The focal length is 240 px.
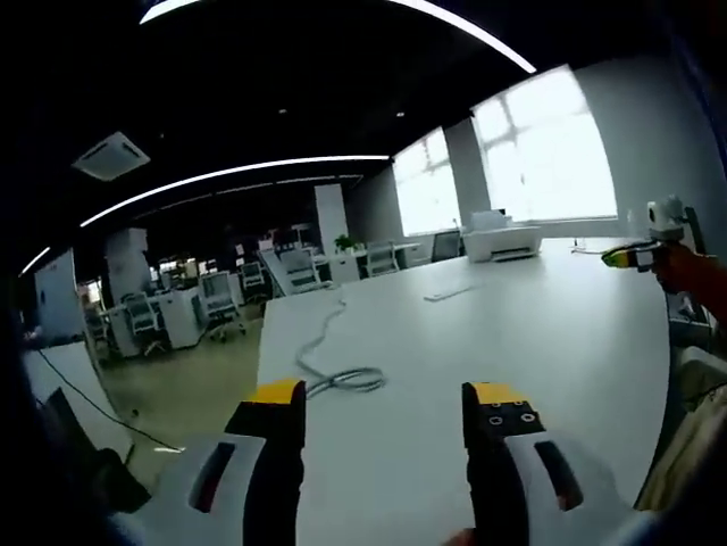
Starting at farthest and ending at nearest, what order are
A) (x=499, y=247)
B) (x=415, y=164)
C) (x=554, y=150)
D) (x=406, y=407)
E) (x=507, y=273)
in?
(x=415, y=164), (x=554, y=150), (x=499, y=247), (x=507, y=273), (x=406, y=407)

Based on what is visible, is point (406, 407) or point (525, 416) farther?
point (406, 407)

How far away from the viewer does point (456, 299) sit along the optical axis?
60.2 centimetres

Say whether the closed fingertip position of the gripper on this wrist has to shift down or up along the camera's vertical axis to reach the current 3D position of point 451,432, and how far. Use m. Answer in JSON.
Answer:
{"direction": "down", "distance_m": 0.097}

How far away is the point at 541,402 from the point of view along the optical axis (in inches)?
6.96

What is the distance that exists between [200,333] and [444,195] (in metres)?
4.361

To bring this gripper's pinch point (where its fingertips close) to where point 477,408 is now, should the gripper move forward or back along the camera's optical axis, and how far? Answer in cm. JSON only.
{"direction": "back", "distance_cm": 4.7}

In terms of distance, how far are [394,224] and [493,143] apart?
2.839 metres

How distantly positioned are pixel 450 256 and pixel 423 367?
115.13 inches

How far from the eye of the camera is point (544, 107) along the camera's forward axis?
175.4cm

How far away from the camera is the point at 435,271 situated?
1.087m

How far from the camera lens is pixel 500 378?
0.790 feet

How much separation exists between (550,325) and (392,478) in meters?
0.351

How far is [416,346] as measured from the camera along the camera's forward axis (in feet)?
1.243

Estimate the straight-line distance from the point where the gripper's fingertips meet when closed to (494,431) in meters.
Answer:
0.075

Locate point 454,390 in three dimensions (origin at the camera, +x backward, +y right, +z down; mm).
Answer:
(-242, 87, 136)

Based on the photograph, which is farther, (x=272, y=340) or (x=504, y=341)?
(x=272, y=340)

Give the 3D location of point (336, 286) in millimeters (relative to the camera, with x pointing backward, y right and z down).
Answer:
(-1109, -203, 61)

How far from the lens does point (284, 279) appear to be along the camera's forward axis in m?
1.395

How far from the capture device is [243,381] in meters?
1.623

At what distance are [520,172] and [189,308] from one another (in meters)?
4.692

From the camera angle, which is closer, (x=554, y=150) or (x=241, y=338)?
(x=554, y=150)

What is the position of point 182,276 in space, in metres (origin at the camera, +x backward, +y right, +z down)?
(-3.279, -3.642, 0.073)

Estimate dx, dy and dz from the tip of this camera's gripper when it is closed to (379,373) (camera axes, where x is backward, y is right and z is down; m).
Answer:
(-0.182, 0.003, 0.087)

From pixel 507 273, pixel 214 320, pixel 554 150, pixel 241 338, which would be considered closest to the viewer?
pixel 507 273

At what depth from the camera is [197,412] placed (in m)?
1.115

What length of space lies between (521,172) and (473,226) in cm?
178.7
